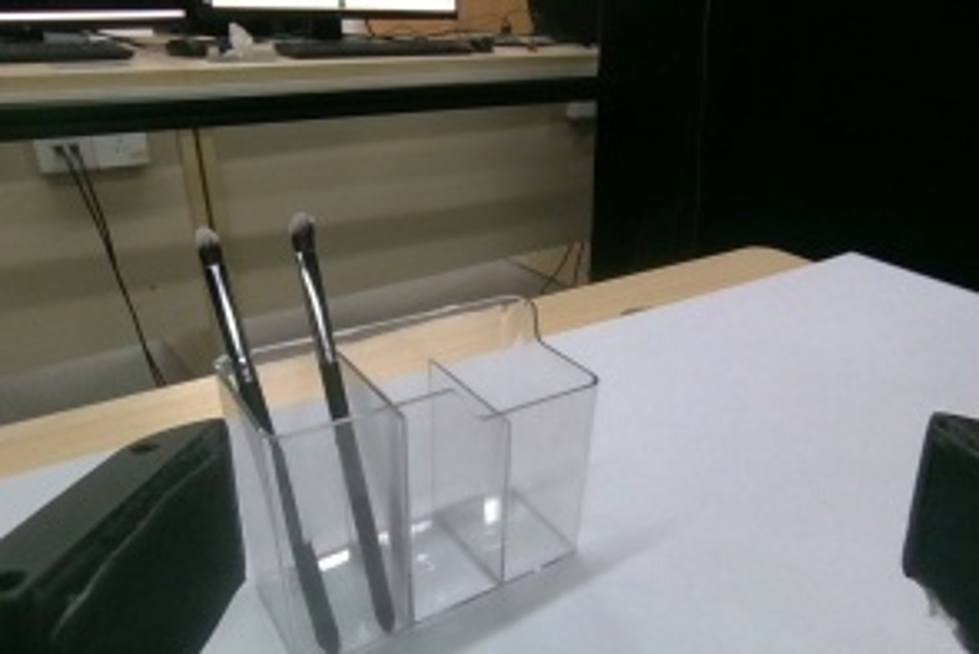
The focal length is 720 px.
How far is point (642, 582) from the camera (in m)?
0.302
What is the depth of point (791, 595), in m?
0.298
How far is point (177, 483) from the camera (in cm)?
7.7
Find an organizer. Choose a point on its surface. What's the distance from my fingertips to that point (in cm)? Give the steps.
Where the fingertips would meet: at (563, 446), depth: about 11.4 cm
Organizer: at (462, 433), depth: about 24.3 cm
Ahead = object depth - fingertip depth = 24.3 - 11.4 = 12.9 cm
Right of the fingertips: about -2.3 cm
Down from the fingertips: about 0.4 cm
Straight-line distance = sqrt(ahead^2 + right^2 + down^2) = sqrt(12.9^2 + (-2.3)^2 + 0.4^2) = 13.1 cm
